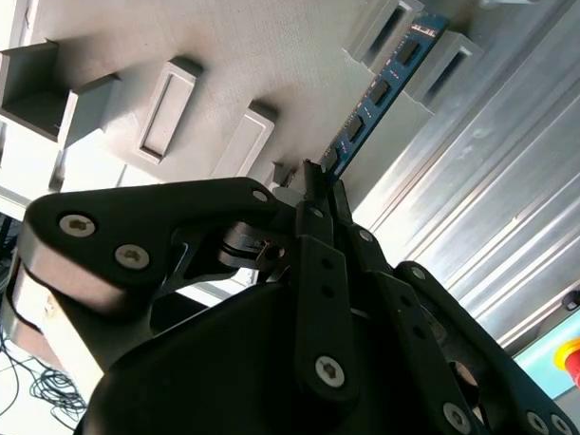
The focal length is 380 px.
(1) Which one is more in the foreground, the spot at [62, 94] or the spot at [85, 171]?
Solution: Between the spot at [62, 94] and the spot at [85, 171], the one that comes first in depth is the spot at [62, 94].
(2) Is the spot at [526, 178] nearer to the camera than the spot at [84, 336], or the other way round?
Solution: Of the spot at [84, 336] and the spot at [526, 178], the one in front from the camera's view is the spot at [84, 336].
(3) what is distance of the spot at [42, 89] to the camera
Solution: The camera is separated from the spot at [42, 89] by 204mm.
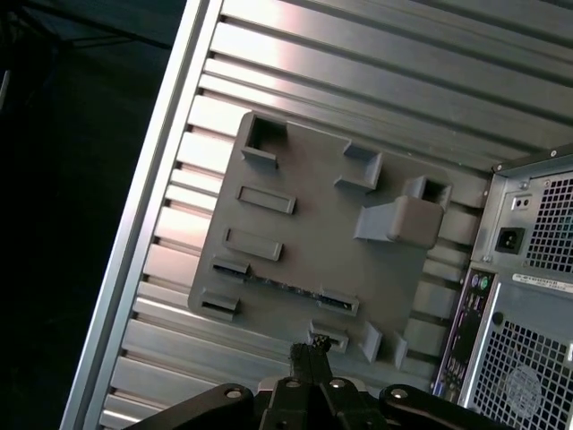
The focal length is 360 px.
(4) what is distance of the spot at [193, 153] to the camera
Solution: The camera is separated from the spot at [193, 153] by 362mm.
